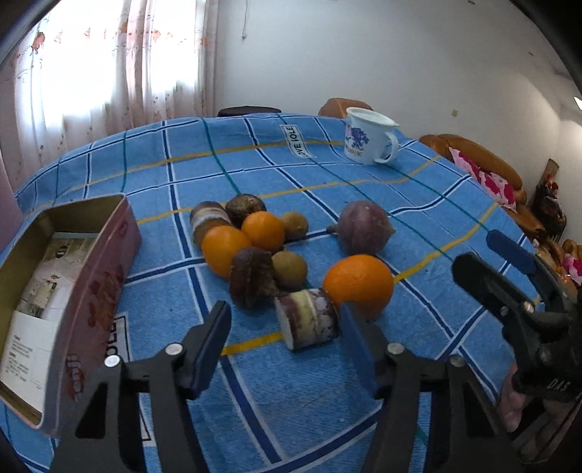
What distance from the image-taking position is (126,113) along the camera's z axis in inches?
35.52

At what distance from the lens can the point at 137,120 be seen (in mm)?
1037

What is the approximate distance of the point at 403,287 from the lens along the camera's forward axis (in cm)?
16.8

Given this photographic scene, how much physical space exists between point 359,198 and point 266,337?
21.2 cm

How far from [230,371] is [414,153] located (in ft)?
1.592

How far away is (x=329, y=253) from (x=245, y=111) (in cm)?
204.2

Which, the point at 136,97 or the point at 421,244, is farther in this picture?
the point at 136,97

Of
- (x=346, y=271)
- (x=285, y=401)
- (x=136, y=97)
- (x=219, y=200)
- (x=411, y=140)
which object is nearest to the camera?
(x=285, y=401)

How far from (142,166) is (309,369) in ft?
1.205

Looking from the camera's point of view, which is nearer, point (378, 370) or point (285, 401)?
point (378, 370)

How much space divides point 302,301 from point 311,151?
35.4 cm

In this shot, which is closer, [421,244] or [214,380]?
[214,380]

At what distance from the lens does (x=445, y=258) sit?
0.199 m

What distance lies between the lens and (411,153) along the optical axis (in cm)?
40.1

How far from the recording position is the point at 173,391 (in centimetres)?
4.9

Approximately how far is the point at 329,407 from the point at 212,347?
7.3cm

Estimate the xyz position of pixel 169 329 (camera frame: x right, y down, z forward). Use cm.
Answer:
(-7.9, 6.0, 12.0)

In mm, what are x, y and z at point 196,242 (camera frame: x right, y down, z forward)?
(-75, 4, 166)

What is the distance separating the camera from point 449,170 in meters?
0.339

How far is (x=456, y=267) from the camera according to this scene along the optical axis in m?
0.091

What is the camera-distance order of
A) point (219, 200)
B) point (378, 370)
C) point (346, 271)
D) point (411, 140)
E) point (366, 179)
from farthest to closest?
point (411, 140), point (366, 179), point (219, 200), point (346, 271), point (378, 370)

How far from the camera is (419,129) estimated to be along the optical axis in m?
2.139

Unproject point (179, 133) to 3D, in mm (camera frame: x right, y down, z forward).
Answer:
(-192, -184, 326)
